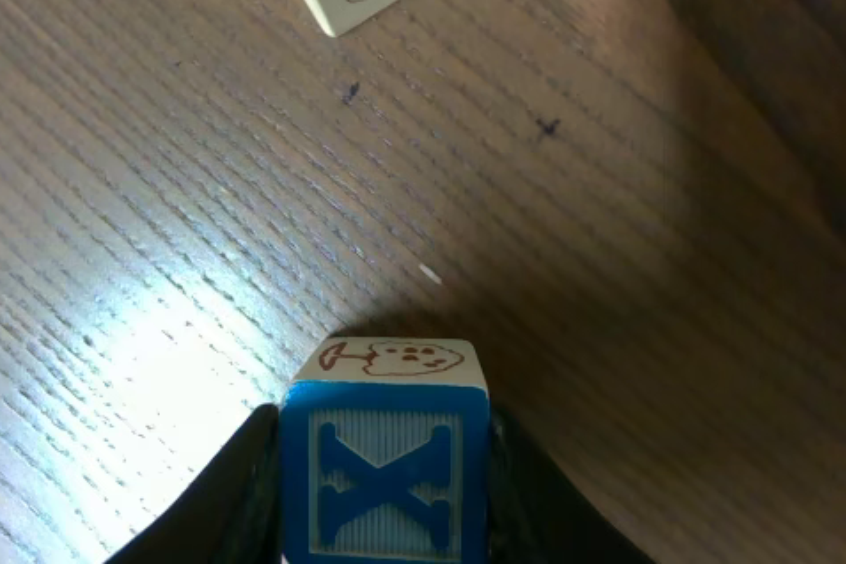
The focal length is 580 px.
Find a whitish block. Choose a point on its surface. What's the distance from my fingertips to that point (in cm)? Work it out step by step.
Where the fingertips would meet: pixel (371, 453), depth ≈ 9.5 cm
Whitish block: pixel (383, 419), depth ≈ 8.4 cm
Ahead = object depth - fingertip depth = 8.4 - 9.5 = -1.1 cm
Right of the fingertips ≈ 0.2 cm
Down from the fingertips ≈ -0.9 cm
Total distance = √(ahead² + right² + down²) = √((-1.1)² + 0.2² + (-0.9)²) = 1.4 cm
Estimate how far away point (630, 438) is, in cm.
11.2
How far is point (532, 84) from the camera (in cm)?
11.0
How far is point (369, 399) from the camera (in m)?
0.084
